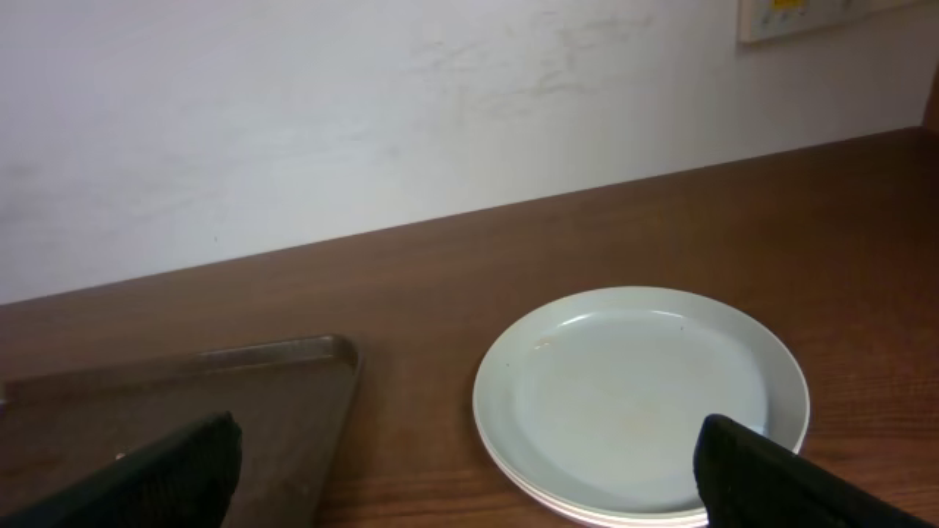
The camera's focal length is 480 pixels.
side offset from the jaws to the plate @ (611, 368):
9.7 centimeters to the right
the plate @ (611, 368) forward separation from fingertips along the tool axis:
19.1 centimeters
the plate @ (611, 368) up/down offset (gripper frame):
12.7 centimeters down
